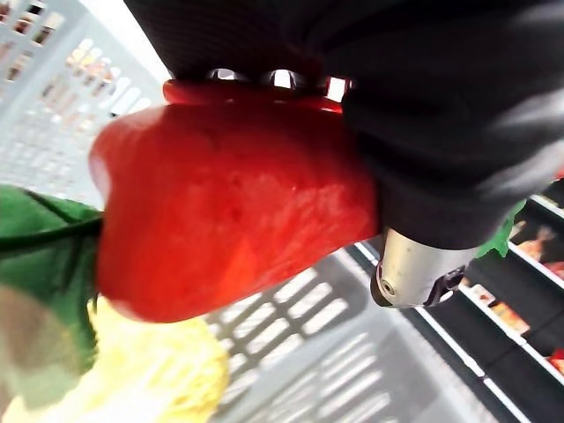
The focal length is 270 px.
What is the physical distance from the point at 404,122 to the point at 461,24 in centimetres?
1.9

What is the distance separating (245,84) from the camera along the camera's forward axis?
8.9 centimetres

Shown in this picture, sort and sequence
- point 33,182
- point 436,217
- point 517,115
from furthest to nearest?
point 33,182, point 436,217, point 517,115

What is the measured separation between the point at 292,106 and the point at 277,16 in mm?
26

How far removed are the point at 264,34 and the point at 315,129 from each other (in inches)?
1.03

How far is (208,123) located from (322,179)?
0.03 metres

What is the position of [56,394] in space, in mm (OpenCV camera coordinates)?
(-56, 42, 64)

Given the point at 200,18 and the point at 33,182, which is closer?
the point at 200,18

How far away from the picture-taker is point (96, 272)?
6.3 cm

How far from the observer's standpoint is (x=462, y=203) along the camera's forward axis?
6.4 centimetres

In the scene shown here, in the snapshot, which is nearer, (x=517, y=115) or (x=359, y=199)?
(x=517, y=115)

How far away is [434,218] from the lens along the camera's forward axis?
0.241ft

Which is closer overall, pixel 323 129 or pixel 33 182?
pixel 323 129

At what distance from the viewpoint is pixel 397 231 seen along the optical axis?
86mm

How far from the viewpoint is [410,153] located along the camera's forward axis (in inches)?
2.45

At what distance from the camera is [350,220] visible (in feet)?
0.28

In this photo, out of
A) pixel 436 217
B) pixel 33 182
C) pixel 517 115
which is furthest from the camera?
pixel 33 182

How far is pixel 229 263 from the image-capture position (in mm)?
65

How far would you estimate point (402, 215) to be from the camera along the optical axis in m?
0.08

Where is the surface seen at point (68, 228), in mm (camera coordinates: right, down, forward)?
(-48, 2, 58)

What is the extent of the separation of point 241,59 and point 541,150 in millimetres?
76

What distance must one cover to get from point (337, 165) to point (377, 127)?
0.053 feet

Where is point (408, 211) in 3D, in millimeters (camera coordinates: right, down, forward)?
(35, -2, 78)
